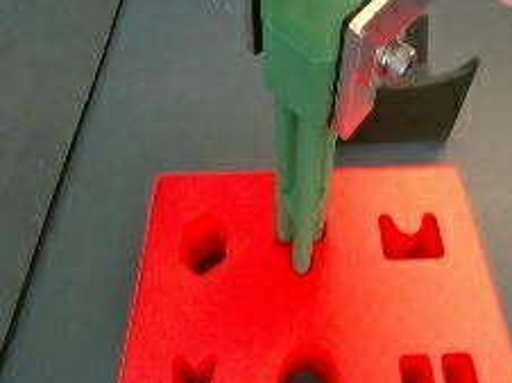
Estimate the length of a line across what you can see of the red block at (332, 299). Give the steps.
Physical size: about 22.8 cm
Opposite edges: (134, 299), (497, 299)
Size in the image = 497 - 134 = 363 px
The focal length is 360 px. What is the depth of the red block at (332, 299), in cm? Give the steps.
Distance = focal length * physical size / size in the image = 360 * 22.8 / 363 = 22.6 cm
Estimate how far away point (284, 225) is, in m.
0.22
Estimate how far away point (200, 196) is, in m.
0.26
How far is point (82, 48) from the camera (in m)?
0.38
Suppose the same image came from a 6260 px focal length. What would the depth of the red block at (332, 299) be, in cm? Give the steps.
Distance = focal length * physical size / size in the image = 6260 * 22.8 / 363 = 393.2 cm
